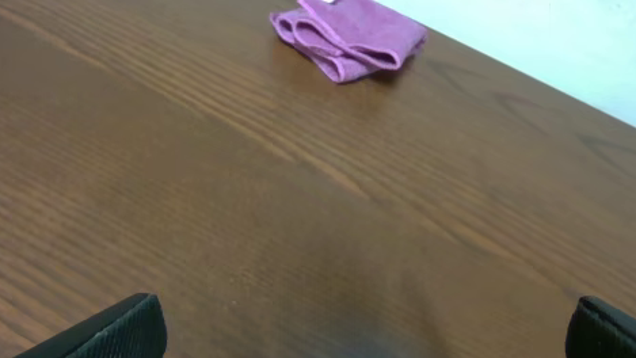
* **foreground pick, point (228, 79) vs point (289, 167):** point (289, 167)
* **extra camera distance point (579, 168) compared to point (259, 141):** 9.8 cm
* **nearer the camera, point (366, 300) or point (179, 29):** point (366, 300)
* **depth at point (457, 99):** 46.7 cm
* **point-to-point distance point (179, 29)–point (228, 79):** 8.1 cm
